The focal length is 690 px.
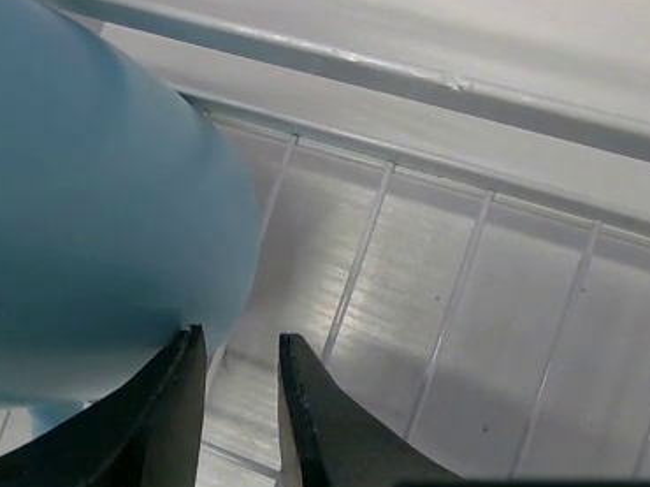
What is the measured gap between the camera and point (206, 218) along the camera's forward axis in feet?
0.502

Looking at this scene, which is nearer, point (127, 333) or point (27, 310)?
point (27, 310)

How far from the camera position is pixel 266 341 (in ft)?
0.743

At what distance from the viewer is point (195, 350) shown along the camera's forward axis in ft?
0.446

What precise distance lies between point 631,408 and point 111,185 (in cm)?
16.9

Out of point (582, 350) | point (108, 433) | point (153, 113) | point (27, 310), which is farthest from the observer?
point (582, 350)

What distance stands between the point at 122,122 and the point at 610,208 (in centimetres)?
15.6

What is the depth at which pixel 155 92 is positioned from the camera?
138 millimetres

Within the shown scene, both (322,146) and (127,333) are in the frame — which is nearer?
(127,333)

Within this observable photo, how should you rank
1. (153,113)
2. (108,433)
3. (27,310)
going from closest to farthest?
1. (108,433)
2. (27,310)
3. (153,113)

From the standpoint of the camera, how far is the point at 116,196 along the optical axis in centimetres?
11.9

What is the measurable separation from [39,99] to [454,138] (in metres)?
0.153

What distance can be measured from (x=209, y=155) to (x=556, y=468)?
0.140 meters

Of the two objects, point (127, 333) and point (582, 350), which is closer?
point (127, 333)

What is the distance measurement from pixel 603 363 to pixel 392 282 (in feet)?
0.221

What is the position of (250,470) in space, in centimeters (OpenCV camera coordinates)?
(-2.5, 7.4, 22.2)

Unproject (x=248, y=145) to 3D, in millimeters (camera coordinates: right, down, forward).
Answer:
(-26, -34, 236)

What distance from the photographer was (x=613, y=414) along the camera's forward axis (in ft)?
0.691

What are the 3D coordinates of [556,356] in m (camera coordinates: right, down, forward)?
(0.070, 0.034, 0.214)

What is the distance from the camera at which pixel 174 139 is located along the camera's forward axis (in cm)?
14.0

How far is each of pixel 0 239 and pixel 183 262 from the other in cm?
5.1

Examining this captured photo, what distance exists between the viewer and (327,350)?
0.223 m

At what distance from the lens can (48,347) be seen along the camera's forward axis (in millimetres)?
117
